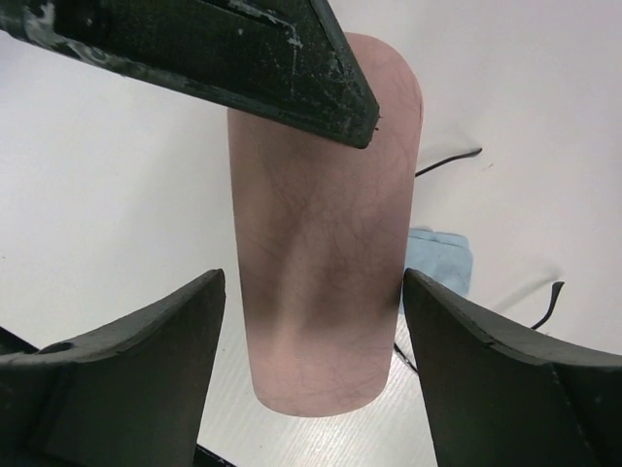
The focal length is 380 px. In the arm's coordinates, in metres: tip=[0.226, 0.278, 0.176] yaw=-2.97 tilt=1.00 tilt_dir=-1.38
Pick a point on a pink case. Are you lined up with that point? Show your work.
Pink case: at (321, 215)
Spot straight below the gripper: (312, 279)
Gap right in the picture ≈ 0.003 m
Gap up in the picture ≈ 0.020 m
Picture right, in the arm's axes = (cos(yaw), sin(yaw)) = (cos(-2.97), sin(-2.97)) = (-0.985, -0.171)
Picture up, in the arm's axes = (-sin(yaw), cos(yaw)) = (0.171, -0.985)
Move = gap right × picture right + gap up × picture up = 0.003 × (-0.985, -0.171) + 0.020 × (0.171, -0.985) = (0.000, -0.020) m
Goal = tip + move = (0.226, 0.278) + (0.000, -0.020) = (0.226, 0.258) m
Length of the move = √(0.000² + (-0.020)²) = 0.02000 m
Lined up (within 0.02 m)? 0.02000 ≥ 0.02, so no
